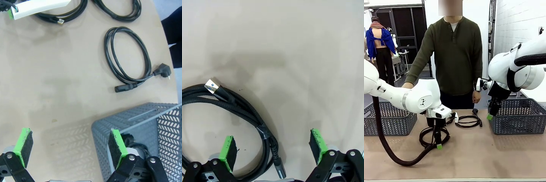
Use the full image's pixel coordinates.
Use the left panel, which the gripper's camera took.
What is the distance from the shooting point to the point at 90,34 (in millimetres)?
329

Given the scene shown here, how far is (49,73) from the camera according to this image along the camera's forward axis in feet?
0.995

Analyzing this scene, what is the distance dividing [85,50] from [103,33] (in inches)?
2.73

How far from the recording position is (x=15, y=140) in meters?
0.281

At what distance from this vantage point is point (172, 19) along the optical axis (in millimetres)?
607

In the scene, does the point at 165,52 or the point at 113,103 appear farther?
the point at 165,52

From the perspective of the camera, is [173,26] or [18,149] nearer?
[18,149]

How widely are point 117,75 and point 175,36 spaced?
1.917 ft

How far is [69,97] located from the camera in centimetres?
31.7

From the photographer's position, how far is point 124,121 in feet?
0.901

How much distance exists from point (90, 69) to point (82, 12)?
0.149 meters

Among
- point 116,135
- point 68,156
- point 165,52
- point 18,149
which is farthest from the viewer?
point 165,52

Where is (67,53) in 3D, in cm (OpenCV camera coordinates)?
(-5.5, -8.9, 31.4)

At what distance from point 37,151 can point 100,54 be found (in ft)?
0.940

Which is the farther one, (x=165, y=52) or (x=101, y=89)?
(x=165, y=52)

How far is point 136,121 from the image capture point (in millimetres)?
244

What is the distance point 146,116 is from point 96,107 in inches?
5.00

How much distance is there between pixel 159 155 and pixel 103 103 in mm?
279

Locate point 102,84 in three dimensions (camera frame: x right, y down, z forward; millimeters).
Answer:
(28, -15, 339)

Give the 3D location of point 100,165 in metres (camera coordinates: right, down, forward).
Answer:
(0.028, 0.202, 0.339)

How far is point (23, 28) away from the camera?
28.3 centimetres

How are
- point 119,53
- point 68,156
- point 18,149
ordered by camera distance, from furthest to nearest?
point 119,53, point 68,156, point 18,149

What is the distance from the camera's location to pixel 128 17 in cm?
34.4
